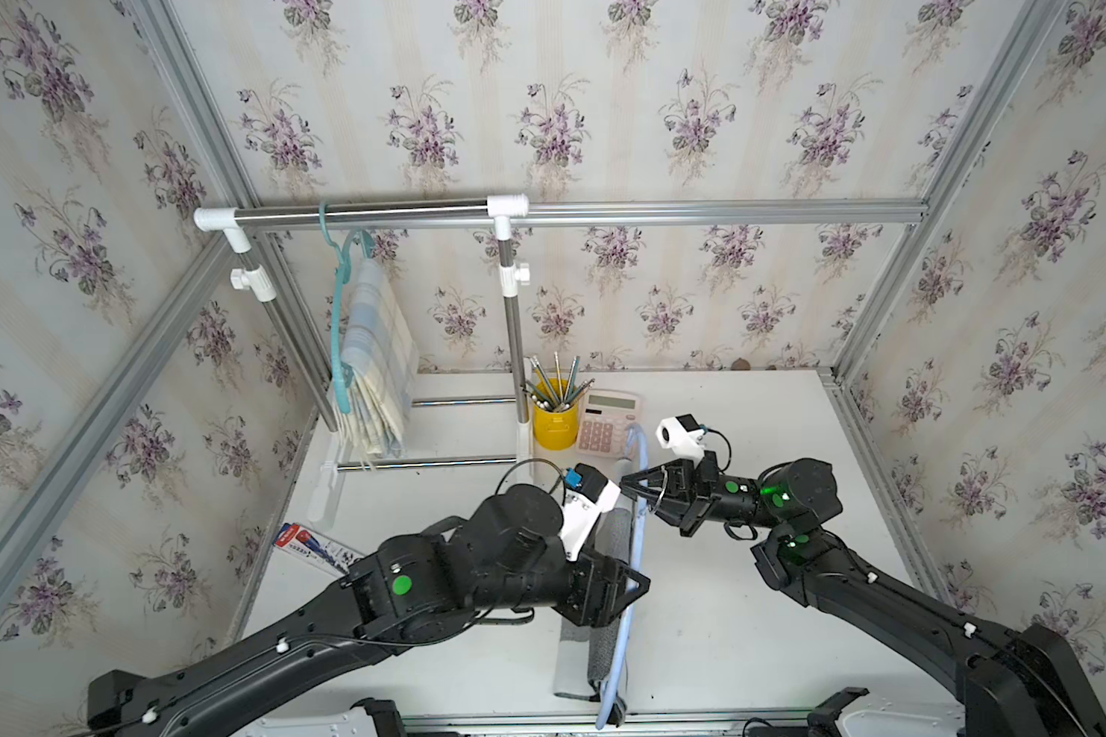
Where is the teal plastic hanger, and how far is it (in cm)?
(345, 373), 77.5 cm
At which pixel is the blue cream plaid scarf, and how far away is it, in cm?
(380, 365), 84.9 cm
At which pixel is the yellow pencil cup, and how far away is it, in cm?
(552, 430), 103.5 cm
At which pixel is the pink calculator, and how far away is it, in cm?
(604, 415), 112.1 cm
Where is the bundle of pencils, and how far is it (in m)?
(556, 391), 1.069 m
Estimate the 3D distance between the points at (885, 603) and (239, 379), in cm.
101.9
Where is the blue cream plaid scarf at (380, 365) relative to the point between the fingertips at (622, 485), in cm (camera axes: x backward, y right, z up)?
-21.0, -35.5, 16.2
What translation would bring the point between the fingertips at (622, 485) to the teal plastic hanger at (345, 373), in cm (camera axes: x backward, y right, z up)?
-13.6, -37.9, 14.4
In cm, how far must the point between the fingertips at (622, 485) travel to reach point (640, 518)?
4.5
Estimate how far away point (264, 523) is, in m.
1.04
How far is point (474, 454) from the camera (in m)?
1.06
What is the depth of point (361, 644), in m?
0.41
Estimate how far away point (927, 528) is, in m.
1.04
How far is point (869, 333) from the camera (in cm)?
117.8
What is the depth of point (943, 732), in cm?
50.6
